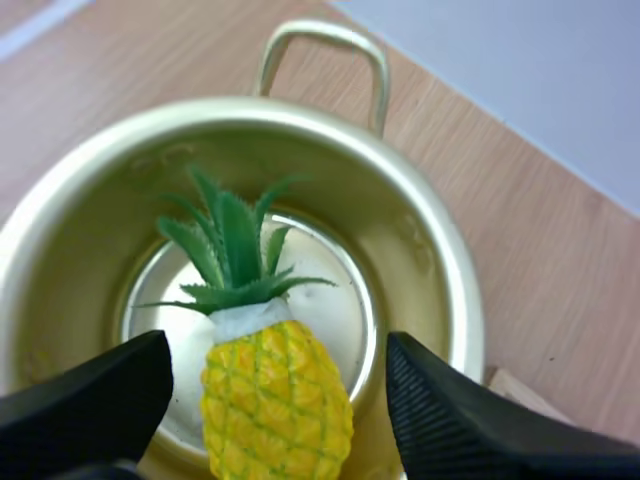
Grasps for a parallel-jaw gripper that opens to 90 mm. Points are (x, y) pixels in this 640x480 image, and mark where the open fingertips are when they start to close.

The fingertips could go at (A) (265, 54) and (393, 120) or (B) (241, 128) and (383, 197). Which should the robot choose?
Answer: A

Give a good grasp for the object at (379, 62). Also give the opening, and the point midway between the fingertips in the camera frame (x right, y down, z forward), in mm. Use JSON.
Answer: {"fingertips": [[318, 109], [339, 65]], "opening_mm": 27, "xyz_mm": [3, -71, 176]}

